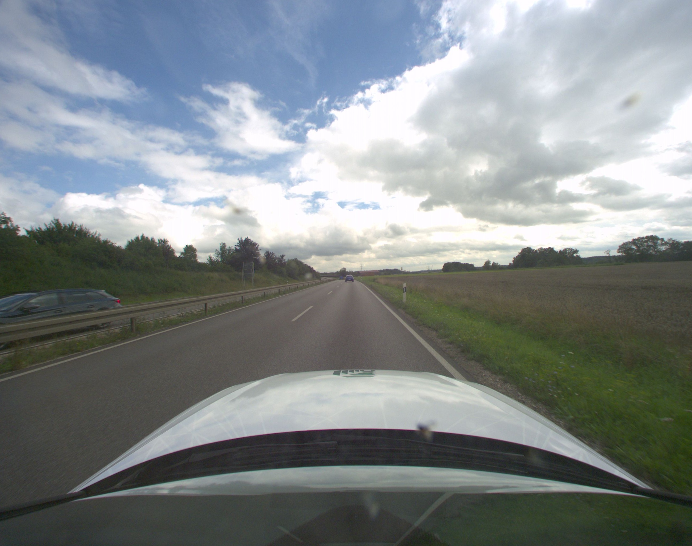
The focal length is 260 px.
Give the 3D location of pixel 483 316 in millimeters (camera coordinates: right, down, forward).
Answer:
(4918, 1635, 9626)

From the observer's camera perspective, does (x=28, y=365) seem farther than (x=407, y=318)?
No

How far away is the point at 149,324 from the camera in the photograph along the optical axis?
29.6 ft

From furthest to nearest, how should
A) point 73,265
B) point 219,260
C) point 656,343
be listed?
point 219,260
point 73,265
point 656,343

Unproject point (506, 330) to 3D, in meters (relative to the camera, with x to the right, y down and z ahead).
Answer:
(4.36, 1.62, 7.24)

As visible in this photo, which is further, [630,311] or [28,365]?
[630,311]

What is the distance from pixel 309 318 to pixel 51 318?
6.46 m

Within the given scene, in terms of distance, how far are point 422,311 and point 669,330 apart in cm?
557

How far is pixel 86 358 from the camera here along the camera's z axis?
522 centimetres

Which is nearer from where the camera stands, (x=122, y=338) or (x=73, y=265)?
(x=122, y=338)

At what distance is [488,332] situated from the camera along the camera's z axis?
242 inches

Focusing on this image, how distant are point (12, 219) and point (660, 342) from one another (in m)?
49.4

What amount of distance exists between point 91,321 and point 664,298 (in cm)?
1813

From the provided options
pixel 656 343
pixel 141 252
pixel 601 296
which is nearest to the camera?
pixel 656 343

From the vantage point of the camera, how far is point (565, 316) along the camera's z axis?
705 centimetres

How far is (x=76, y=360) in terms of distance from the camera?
16.6 ft

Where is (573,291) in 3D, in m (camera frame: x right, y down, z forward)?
(10.69, 0.94, 12.46)

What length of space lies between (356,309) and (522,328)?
5.83m

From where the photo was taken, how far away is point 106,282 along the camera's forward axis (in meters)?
27.4

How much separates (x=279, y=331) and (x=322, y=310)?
13.2 feet

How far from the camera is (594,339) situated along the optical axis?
5.62m

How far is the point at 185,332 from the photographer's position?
730 centimetres

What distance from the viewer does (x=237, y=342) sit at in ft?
19.9
